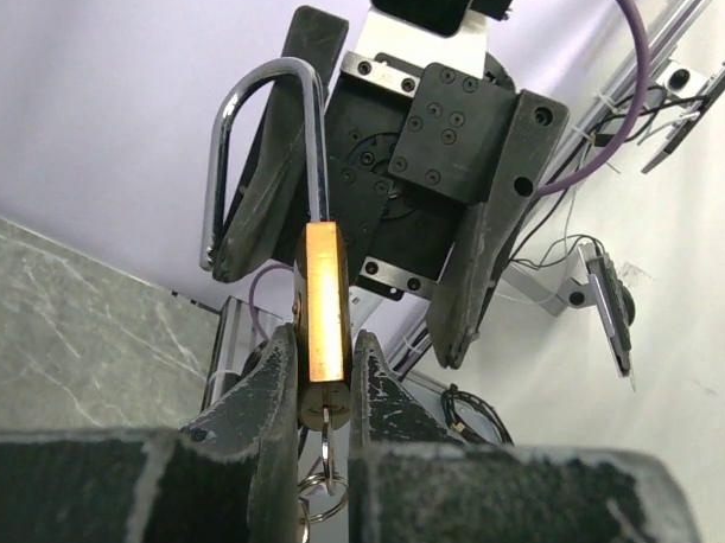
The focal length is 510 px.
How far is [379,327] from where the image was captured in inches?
34.42

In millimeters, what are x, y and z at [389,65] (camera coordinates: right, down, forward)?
(12, -89, 222)

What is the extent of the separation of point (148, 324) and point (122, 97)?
0.958ft

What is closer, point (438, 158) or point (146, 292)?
point (438, 158)

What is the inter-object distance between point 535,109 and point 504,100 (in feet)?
0.052

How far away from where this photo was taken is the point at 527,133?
197 mm

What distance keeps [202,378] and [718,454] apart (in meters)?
1.196

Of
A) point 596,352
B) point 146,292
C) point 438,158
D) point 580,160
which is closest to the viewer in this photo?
point 438,158

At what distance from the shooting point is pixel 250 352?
70.7 cm

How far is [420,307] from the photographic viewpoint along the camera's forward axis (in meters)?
0.849

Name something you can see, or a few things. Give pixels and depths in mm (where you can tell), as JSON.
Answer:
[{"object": "brass padlock", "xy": [324, 302], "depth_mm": 127}, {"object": "small silver key", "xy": [326, 426]}]

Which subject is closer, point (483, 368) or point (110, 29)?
point (110, 29)

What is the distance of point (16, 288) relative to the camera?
0.555 meters

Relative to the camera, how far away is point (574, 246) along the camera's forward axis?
2.840ft

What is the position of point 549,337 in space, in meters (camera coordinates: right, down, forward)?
(0.397, 0.140, 1.085)

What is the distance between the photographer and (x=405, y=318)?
0.867m

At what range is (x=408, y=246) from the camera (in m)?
0.230

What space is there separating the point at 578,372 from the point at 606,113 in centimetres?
60.4
